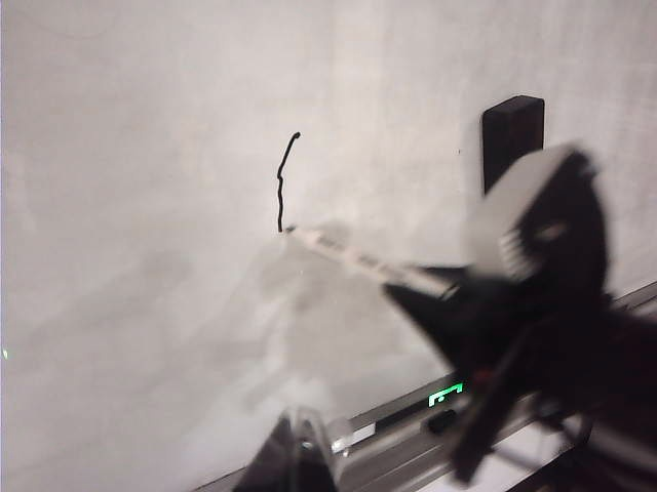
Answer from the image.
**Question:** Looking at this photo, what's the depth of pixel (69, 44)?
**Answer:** ~231 mm

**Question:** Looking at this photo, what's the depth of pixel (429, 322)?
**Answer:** ~259 mm

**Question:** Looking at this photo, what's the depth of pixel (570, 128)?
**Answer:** ~478 mm

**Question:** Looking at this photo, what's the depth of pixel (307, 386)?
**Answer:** ~417 mm

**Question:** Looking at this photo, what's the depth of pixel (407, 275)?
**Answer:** ~277 mm

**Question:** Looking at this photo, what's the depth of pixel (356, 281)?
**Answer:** ~399 mm

